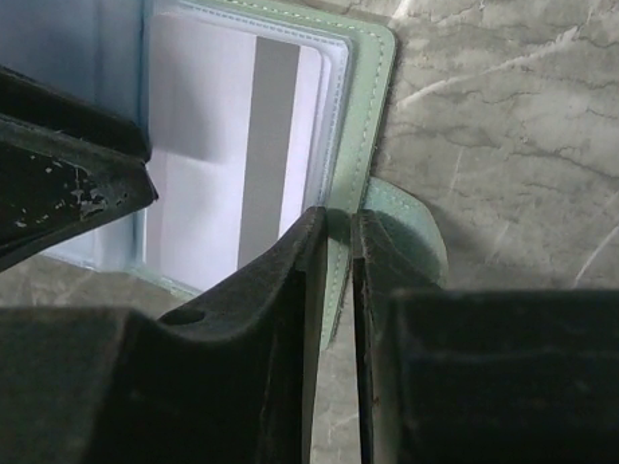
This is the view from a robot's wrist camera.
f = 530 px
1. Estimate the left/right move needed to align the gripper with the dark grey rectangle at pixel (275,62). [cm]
About 2.0 cm to the left.
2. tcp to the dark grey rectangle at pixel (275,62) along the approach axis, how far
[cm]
Approx. 2.8 cm.
